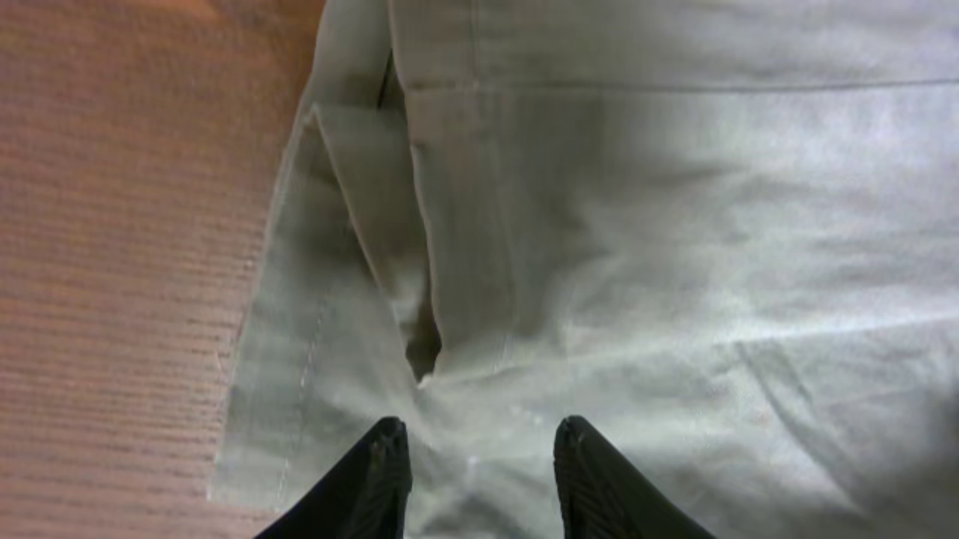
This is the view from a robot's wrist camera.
In the left-right direction, the fabric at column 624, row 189 is displaced from the claw by 4 cm to the right.
In the end effector frame, the vertical misalignment between the approach axis and the fabric is 3 cm up.
The depth of the fabric is 14 cm.
